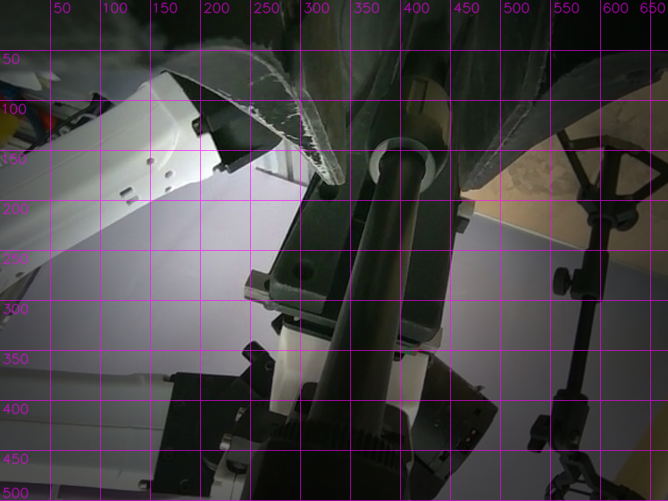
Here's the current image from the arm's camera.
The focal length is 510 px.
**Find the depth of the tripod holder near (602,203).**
15.2 inches.

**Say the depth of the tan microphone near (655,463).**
13.9 inches.

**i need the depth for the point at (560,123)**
3.6 inches.

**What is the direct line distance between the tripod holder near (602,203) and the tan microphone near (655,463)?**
7.9 inches.

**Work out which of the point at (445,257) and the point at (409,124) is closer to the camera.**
The point at (409,124).

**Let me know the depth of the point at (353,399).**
3.2 inches.

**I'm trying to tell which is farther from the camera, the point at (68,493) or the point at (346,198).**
The point at (68,493).

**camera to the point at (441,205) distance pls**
7.6 inches.

